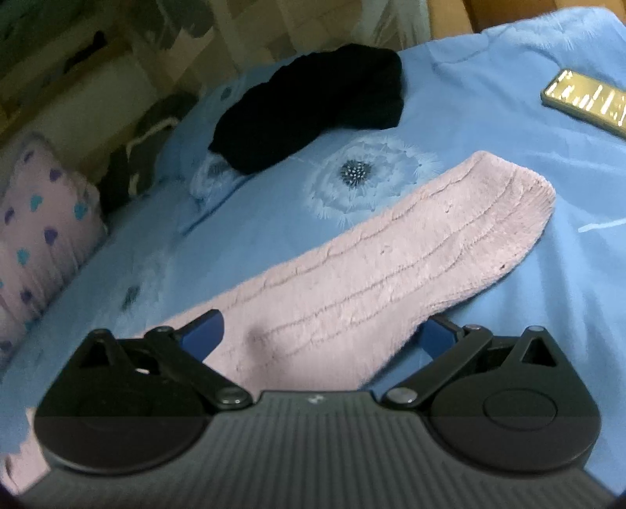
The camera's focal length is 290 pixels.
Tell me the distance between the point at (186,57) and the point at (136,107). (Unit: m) Around 0.419 m
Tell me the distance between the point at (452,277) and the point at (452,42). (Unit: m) Around 0.379 m
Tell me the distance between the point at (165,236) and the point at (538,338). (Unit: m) Around 0.449 m
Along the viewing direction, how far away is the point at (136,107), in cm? Around 102.6 cm
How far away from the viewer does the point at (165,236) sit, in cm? Around 40.0 cm
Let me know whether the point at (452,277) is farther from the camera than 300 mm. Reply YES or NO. NO
